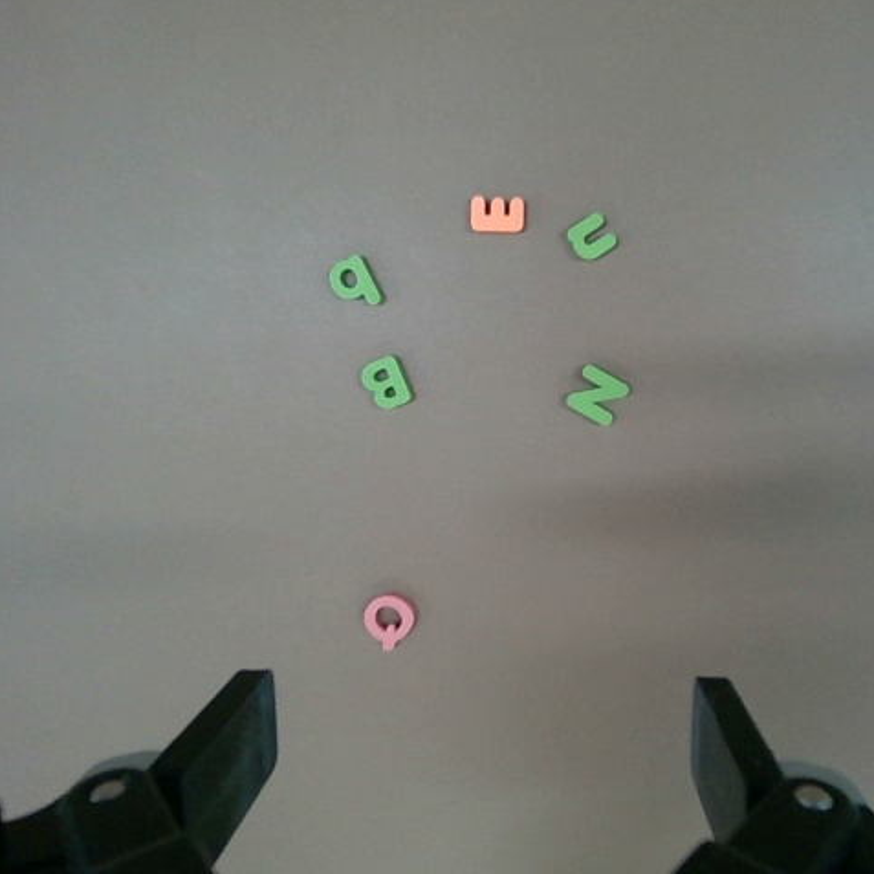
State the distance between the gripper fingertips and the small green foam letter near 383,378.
31.7 centimetres

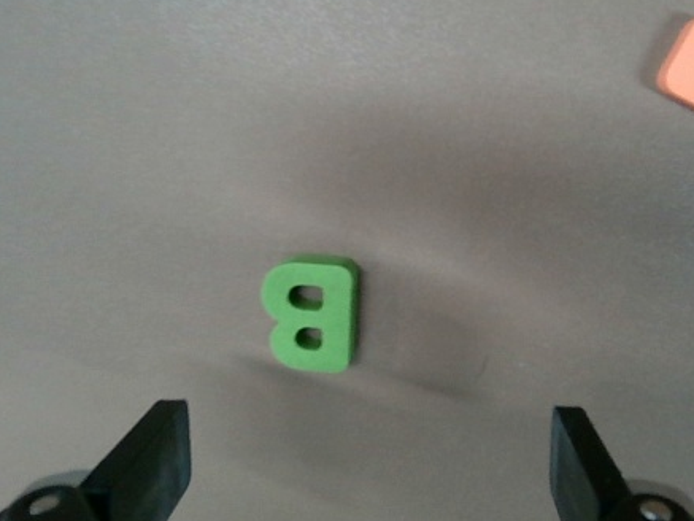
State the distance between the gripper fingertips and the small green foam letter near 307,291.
4.2 centimetres

